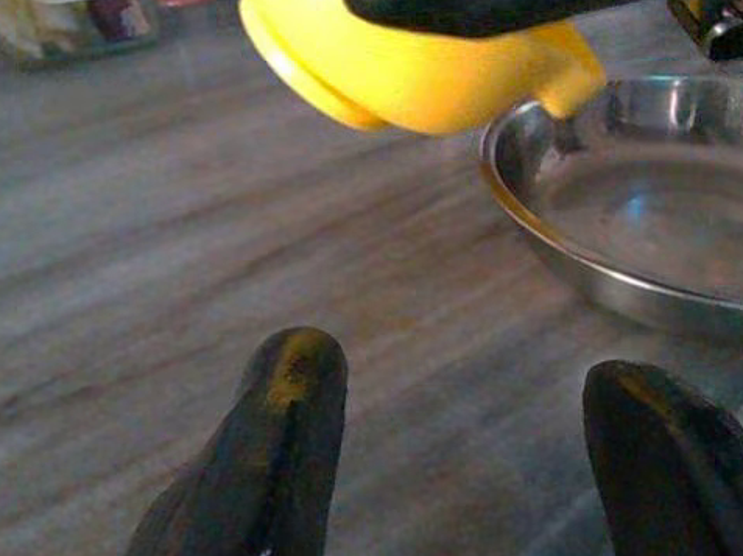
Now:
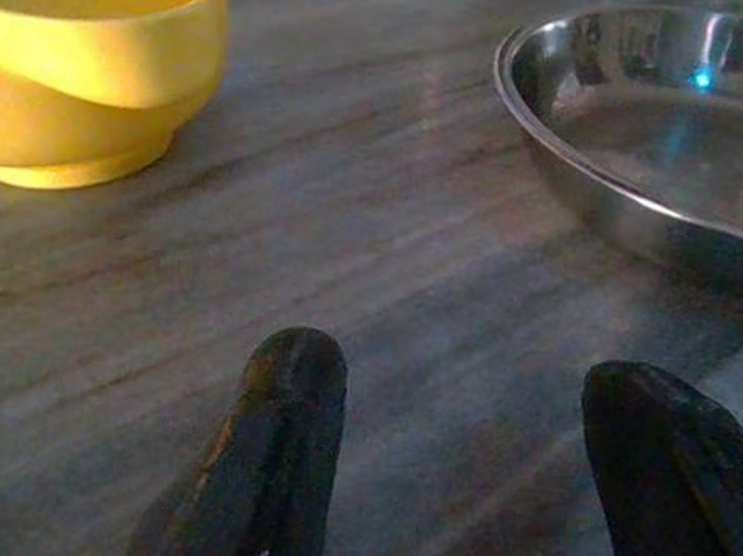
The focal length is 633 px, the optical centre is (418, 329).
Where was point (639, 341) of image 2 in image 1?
hidden
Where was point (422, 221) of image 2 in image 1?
[448, 297]
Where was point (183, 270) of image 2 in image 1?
[238, 357]
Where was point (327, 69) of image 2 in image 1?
[354, 154]
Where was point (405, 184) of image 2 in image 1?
[431, 262]
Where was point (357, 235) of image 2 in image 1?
[390, 314]
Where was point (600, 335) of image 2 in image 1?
hidden
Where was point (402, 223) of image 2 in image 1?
[430, 300]
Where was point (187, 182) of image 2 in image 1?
[237, 274]
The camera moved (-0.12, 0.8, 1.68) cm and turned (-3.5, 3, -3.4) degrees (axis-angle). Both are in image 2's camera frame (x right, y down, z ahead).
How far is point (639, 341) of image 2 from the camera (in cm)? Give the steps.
Match in image 1: hidden, so can't triangulate
Depth by eye ≈ 13.9 cm
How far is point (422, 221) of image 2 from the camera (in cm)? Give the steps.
Match in image 1: (448, 297)
Lens distortion: small
Corrected for the turn = (448, 297) rotated by (3.5, -3, 3.4) degrees = (418, 259)
Shift in y = 259 − 221 = 38 px
Pixels from centre = 259 − 329 = -70 px
Depth = (focal length × move down − pixels from centre × move ahead) / shift = (633 × 0.8 − (-70) × 1.68) / 38 = (506.4 − (-117.6)) / 38 = 624 / 38 = 16.4 cm
